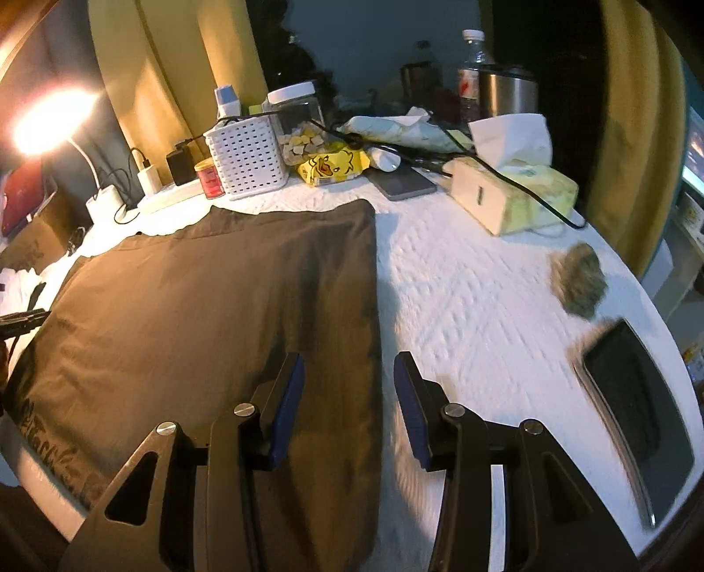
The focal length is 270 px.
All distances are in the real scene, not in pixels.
Euclidean distance pixel (202, 272) to pixel (172, 485):
8.6 inches.
further back: pixel (190, 80) or pixel (515, 201):
Pixel (190, 80).
depth reading for pixel (172, 485):
1.7 inches.
